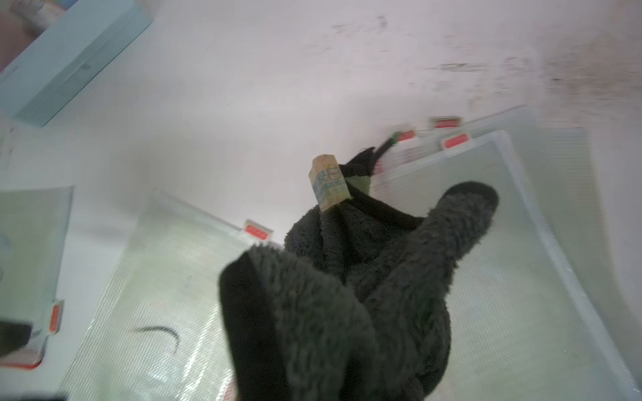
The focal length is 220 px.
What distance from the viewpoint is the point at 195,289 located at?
22.7 centimetres

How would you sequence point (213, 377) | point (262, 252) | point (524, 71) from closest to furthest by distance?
point (262, 252)
point (213, 377)
point (524, 71)

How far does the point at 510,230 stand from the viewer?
21.8cm

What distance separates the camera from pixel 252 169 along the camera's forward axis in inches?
9.63

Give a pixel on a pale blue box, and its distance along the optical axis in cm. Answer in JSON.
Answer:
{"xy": [69, 59], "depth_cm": 26.0}

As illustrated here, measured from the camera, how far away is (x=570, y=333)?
201mm

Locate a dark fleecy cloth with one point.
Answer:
(348, 294)

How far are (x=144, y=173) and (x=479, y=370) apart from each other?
1.259ft

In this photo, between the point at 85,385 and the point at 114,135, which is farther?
the point at 114,135

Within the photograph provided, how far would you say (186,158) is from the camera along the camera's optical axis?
252 millimetres

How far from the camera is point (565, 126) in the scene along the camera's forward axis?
0.235m

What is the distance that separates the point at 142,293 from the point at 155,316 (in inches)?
1.03

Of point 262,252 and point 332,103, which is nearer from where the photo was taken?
point 262,252

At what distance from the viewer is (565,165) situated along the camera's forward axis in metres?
0.227

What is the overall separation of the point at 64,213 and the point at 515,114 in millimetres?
506

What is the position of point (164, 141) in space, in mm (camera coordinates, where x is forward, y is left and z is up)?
(258, 179, 63)

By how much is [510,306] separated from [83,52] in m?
0.522

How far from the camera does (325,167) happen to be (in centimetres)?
11.0

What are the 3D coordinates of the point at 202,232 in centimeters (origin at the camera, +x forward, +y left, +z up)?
(23.6, 12.3, -3.1)
